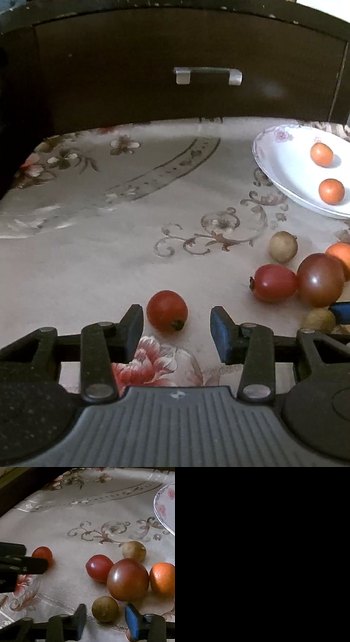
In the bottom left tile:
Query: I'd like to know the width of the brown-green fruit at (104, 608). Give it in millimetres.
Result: 26
